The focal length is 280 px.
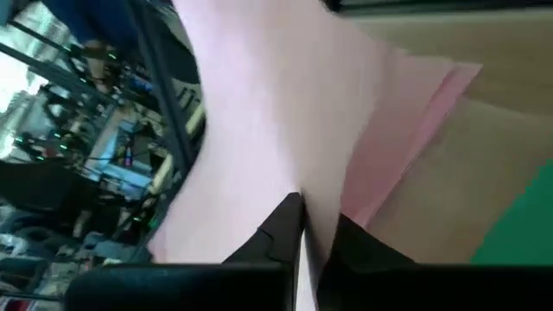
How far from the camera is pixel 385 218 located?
0.453ft

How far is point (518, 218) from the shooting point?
0.100 meters

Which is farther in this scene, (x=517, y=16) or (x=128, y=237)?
(x=128, y=237)

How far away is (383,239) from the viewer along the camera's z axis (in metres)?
0.135

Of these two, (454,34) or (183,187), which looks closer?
(454,34)

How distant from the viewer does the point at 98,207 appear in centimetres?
34.1

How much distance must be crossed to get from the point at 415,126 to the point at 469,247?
0.210ft

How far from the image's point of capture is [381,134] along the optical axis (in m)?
0.160

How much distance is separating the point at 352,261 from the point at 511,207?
8.3 cm

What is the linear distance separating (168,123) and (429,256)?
0.284 m

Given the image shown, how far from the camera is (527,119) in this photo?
0.110 metres

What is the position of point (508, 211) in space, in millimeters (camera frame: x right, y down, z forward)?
(85, 20, 103)

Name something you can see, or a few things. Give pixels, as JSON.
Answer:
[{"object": "pink sheet", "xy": [260, 130]}]

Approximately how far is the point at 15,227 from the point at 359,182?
34.2 cm

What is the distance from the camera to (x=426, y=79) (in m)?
0.152

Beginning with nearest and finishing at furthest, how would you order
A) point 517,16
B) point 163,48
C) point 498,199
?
point 498,199 < point 517,16 < point 163,48

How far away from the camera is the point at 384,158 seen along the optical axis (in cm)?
15.2

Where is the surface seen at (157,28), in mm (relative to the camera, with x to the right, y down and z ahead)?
(-122, -132, 280)
